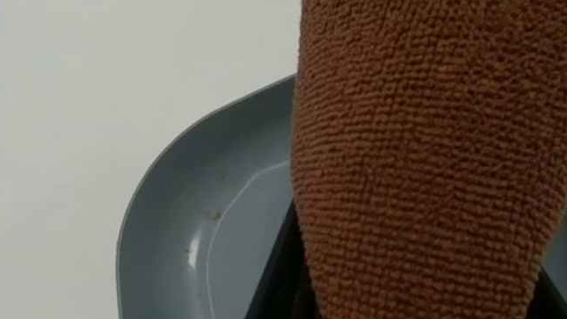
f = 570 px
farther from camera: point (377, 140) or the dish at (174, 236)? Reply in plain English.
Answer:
The farther one is the dish at (174, 236).
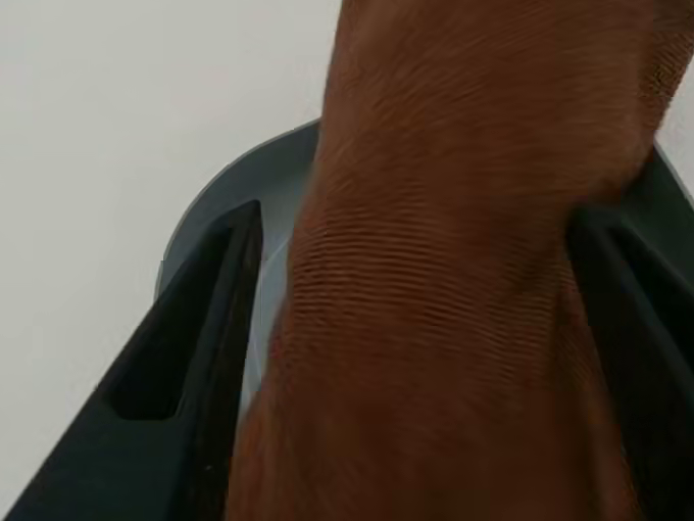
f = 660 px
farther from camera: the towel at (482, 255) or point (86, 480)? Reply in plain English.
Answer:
The farther one is the towel at (482, 255).
